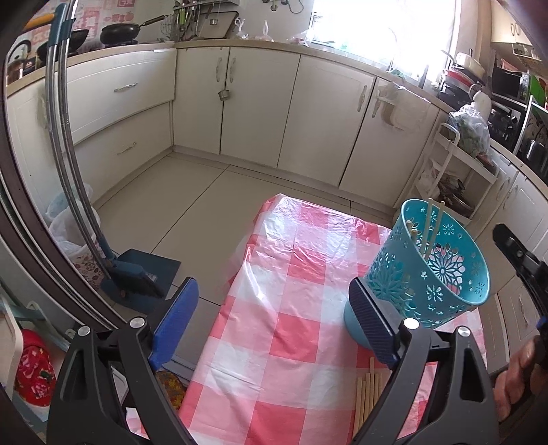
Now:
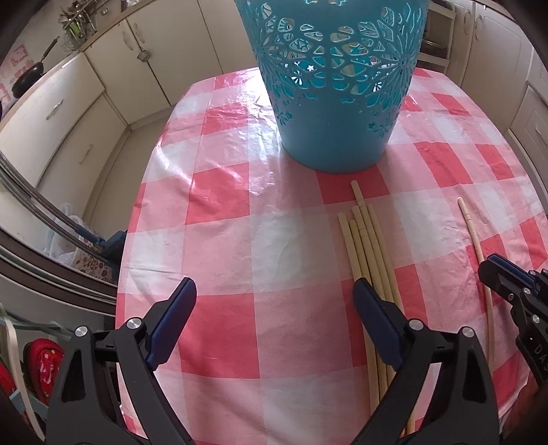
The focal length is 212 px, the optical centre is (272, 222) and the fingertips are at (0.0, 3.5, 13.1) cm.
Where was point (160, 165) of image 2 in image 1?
[250, 287]
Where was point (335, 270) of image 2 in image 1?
[350, 405]
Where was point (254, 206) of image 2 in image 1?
[318, 358]
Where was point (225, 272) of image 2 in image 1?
[291, 394]
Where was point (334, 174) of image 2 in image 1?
[366, 349]
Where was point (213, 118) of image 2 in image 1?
[299, 261]
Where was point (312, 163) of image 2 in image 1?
[357, 339]
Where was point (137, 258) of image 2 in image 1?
[219, 362]
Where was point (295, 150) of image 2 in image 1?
[351, 327]
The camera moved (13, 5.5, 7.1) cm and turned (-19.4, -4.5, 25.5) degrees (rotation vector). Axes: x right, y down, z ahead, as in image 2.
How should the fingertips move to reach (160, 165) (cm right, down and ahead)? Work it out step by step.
In image 1: (250, 287)
Lens distortion: too large to triangulate
Depth by eye ≈ 19.9 cm
Right of the camera ≈ -12.1 cm
Down from the camera ≈ -6.2 cm
Offset = (right, down, depth) − fingertips = (-12.1, -6.2, 19.9) − (0.0, 3.5, 13.1) = (-12.1, -9.7, 6.8) cm
Between the fingers? no
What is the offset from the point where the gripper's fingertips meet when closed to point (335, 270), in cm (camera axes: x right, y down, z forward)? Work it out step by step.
In image 1: (350, 405)
Lens distortion: too large to triangulate
Depth by eye ≈ 12.8 cm
Right of the camera ≈ 4.0 cm
Down from the camera ≈ 3.1 cm
Offset = (right, down, depth) − fingertips = (4.0, 3.1, 12.8) − (0.0, 3.5, 13.1) = (4.0, -0.4, -0.3) cm
Between the fingers? maybe
